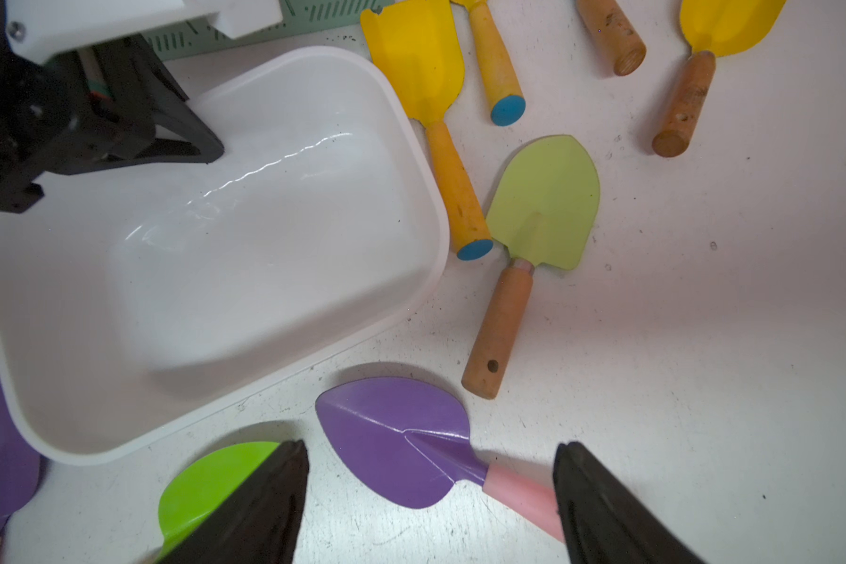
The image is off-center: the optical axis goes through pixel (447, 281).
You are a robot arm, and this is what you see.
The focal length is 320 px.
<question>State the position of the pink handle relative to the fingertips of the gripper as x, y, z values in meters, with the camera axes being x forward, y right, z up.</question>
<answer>[0.101, 0.050, -0.073]</answer>
